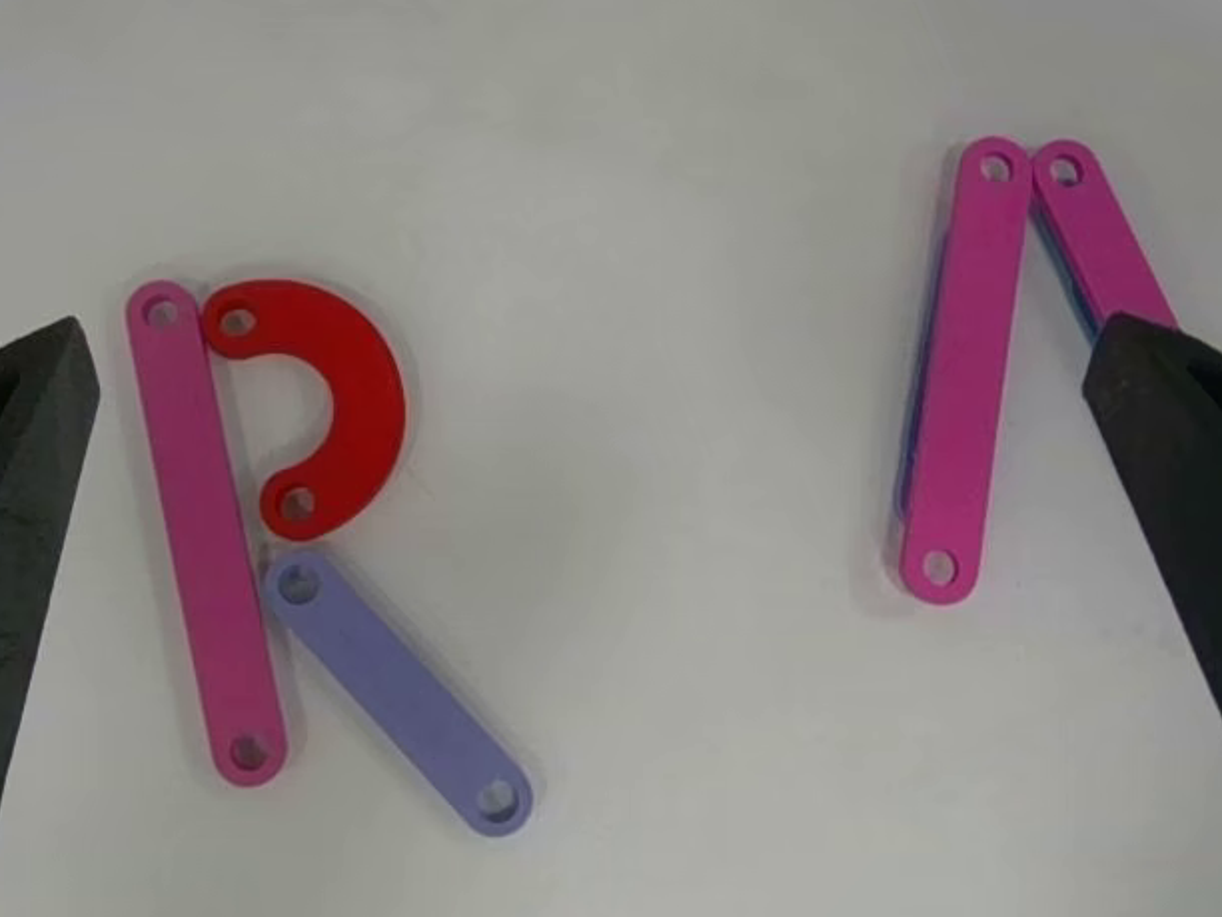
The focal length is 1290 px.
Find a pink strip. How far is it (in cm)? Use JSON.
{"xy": [172, 368], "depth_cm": 33.3}
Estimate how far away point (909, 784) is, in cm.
32.5
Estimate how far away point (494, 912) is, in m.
0.311
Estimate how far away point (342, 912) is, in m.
0.308
